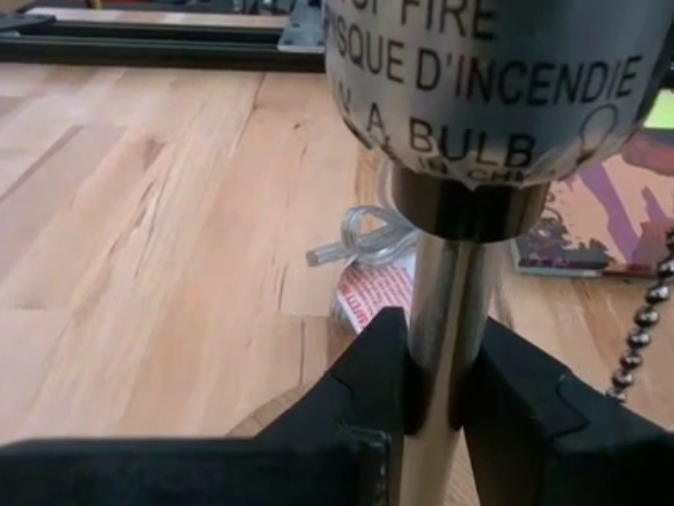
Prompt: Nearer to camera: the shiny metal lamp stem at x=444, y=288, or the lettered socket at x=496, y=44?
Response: the lettered socket

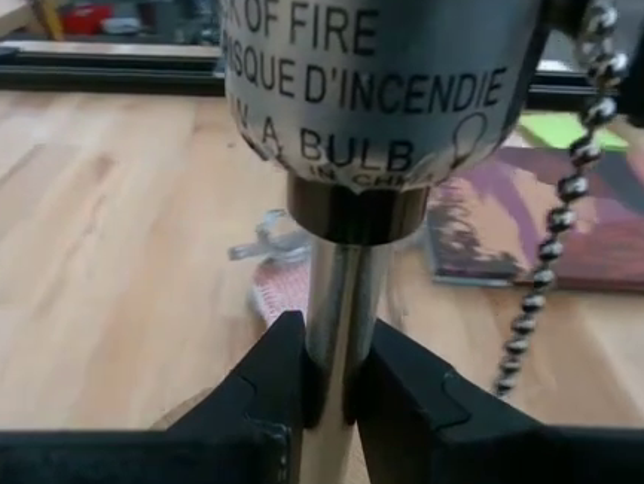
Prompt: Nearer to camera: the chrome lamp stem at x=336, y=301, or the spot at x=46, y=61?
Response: the chrome lamp stem at x=336, y=301

